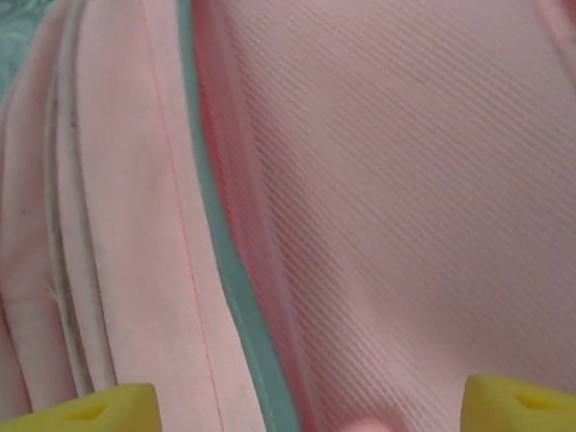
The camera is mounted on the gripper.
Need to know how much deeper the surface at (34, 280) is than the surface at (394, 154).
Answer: The surface at (34, 280) sits 45 mm further back.
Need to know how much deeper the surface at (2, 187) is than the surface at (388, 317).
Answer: The surface at (2, 187) sits 68 mm further back.
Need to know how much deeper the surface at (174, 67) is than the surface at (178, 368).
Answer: The surface at (174, 67) sits 36 mm further back.
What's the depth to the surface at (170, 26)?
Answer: It's 187 mm away.
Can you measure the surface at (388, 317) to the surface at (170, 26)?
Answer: About 120 mm.
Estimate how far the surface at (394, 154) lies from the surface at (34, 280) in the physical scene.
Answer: Around 130 mm.
